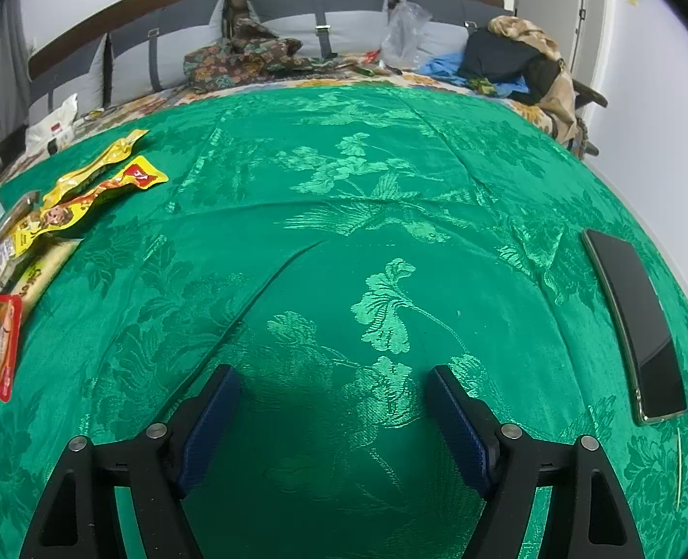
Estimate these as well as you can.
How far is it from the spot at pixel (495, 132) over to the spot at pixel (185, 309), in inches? 15.6 inches
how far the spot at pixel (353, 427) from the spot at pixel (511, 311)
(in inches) 4.0 inches
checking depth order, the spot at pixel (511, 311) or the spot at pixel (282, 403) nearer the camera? the spot at pixel (282, 403)
